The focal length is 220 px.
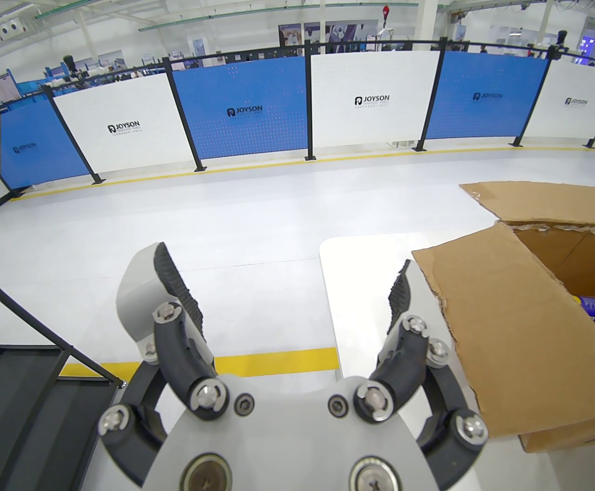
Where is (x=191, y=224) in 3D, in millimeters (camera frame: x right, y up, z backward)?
(-785, 210, -1804)

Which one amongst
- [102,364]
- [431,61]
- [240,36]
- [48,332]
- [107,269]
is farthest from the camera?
[240,36]

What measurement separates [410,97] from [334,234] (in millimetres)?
1955

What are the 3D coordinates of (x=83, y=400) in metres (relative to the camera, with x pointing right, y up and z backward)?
(-0.849, -0.625, -0.846)

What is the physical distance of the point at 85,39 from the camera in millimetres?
4875

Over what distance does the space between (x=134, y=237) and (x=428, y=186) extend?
8.431 ft

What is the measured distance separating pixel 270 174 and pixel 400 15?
6.18m

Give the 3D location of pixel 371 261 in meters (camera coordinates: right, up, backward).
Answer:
(0.174, -0.024, -0.463)

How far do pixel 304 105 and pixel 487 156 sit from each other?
218.9 centimetres

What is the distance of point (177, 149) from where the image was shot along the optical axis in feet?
8.10

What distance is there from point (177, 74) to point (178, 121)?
0.42 metres

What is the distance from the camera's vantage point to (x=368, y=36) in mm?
6558

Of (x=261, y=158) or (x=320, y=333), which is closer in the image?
(x=320, y=333)

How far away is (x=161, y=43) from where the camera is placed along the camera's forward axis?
17.455ft

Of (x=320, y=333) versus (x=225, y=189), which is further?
(x=225, y=189)

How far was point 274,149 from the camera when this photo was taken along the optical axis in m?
2.58

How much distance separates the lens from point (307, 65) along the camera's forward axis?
2.10 m

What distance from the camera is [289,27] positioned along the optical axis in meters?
5.79

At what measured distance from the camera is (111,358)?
102.5 cm

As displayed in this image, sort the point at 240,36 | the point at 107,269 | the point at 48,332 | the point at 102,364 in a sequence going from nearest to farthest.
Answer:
the point at 48,332
the point at 102,364
the point at 107,269
the point at 240,36

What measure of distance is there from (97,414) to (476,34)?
10.10 m

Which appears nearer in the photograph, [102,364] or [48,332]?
[48,332]

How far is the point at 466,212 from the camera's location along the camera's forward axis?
5.520 feet
